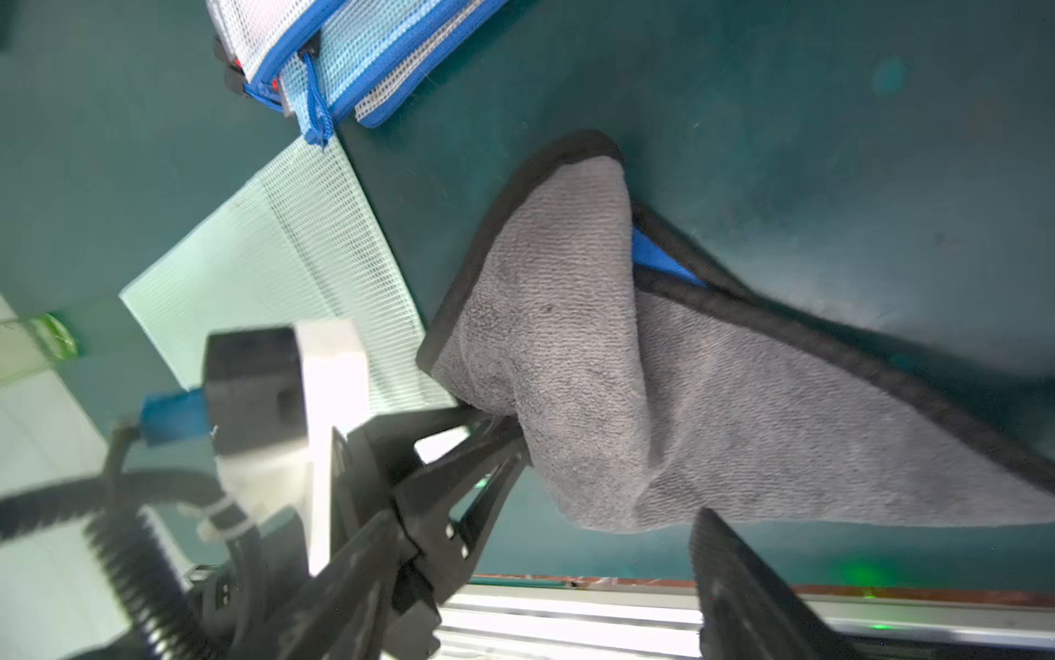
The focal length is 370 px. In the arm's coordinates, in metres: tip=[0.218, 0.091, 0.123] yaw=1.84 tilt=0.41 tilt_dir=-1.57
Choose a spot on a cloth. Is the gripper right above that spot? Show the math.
Cloth: pixel (683, 402)
Going straight down, the gripper lands at: (611, 388)
Gap right in the picture ≈ 0.031 m
Gap up in the picture ≈ -0.015 m
Picture right, in the arm's axes = (cos(yaw), sin(yaw)) = (cos(1.84), sin(1.84)) = (-0.266, 0.964)
Picture up, in the arm's axes = (-sin(yaw), cos(yaw)) = (-0.964, -0.266)
Move = gap right × picture right + gap up × picture up = 0.031 × (-0.266, 0.964) + (-0.015) × (-0.964, -0.266) = (0.006, 0.034) m
Target = tip + move = (0.218, 0.091) + (0.006, 0.034) = (0.224, 0.125) m
Length of the move = √(0.006² + 0.034²) = 0.035 m
Lined up (within 0.02 m)? 0.035 ≥ 0.02, so no
